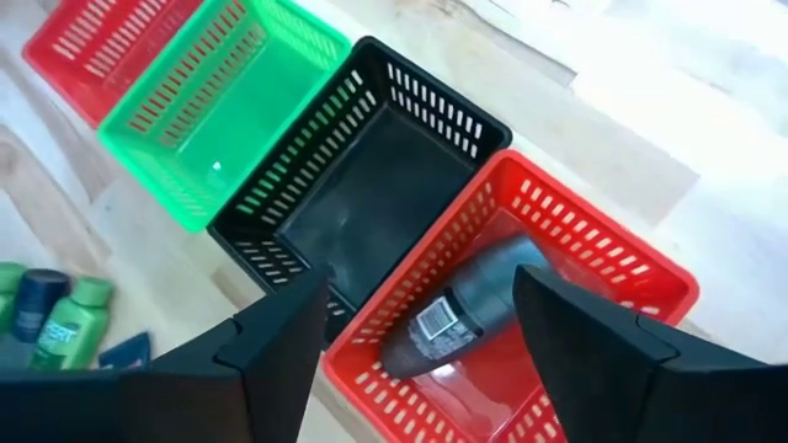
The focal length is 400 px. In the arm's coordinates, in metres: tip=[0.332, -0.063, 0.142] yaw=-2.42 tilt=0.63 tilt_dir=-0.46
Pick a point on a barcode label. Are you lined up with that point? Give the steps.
Barcode label: at (436, 319)
Spot straight below the gripper: (468, 297)
Error right in the image ≈ -0.018 m
Error up in the image ≈ -0.012 m
Image right, in the arm's axes = (cos(yaw), sin(yaw)) = (cos(-2.42), sin(-2.42)) = (-0.751, -0.661)
Image up, in the arm's axes = (-sin(yaw), cos(yaw)) = (0.661, -0.751)
Move = error right · image right + error up · image up = -0.018 · (-0.751, -0.661) + (-0.012) · (0.661, -0.751) = (0.006, 0.021) m
Goal = tip + move = (0.332, -0.063) + (0.006, 0.021) = (0.338, -0.042) m
Distance to move = √(0.006² + 0.021²) = 0.022 m
Lined up (within 0.02 m)? 0.022 ≥ 0.02, so no
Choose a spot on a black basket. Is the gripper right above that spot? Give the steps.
Black basket: at (389, 142)
Spot straight below the gripper: (468, 297)
Error right in the image ≈ -0.054 m
Error up in the image ≈ 0.110 m
Image right, in the arm's axes = (cos(yaw), sin(yaw)) = (cos(-2.42), sin(-2.42)) = (-0.751, -0.661)
Image up, in the arm's axes = (-sin(yaw), cos(yaw)) = (0.661, -0.751)
Move = error right · image right + error up · image up = -0.054 · (-0.751, -0.661) + 0.110 · (0.661, -0.751) = (0.113, -0.047) m
Goal = tip + move = (0.332, -0.063) + (0.113, -0.047) = (0.445, -0.110) m
Distance to move = √(0.113² + (-0.047)²) = 0.122 m
Lined up (within 0.02 m)? 0.122 ≥ 0.02, so no
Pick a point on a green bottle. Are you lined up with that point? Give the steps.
Green bottle: at (75, 326)
Spot straight below the gripper: (468, 297)
Error right in the image ≈ -0.277 m
Error up in the image ≈ -0.020 m
Image right, in the arm's axes = (cos(yaw), sin(yaw)) = (cos(-2.42), sin(-2.42)) = (-0.751, -0.661)
Image up, in the arm's axes = (-sin(yaw), cos(yaw)) = (0.661, -0.751)
Move = error right · image right + error up · image up = -0.277 · (-0.751, -0.661) + (-0.020) · (0.661, -0.751) = (0.195, 0.198) m
Goal = tip + move = (0.332, -0.063) + (0.195, 0.198) = (0.527, 0.135) m
Distance to move = √(0.195² + 0.198²) = 0.278 m
Lined up (within 0.02 m)? 0.278 ≥ 0.02, so no
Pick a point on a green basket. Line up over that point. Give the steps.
Green basket: at (195, 124)
Spot straight below the gripper: (468, 297)
Error right in the image ≈ -0.210 m
Error up in the image ≈ 0.135 m
Image right, in the arm's axes = (cos(yaw), sin(yaw)) = (cos(-2.42), sin(-2.42)) = (-0.751, -0.661)
Image up, in the arm's axes = (-sin(yaw), cos(yaw)) = (0.661, -0.751)
Move = error right · image right + error up · image up = -0.210 · (-0.751, -0.661) + 0.135 · (0.661, -0.751) = (0.247, 0.037) m
Goal = tip + move = (0.332, -0.063) + (0.247, 0.037) = (0.579, -0.026) m
Distance to move = √(0.247² + 0.037²) = 0.250 m
Lined up before the move (within 0.02 m)? 0.250 ≥ 0.02, so no
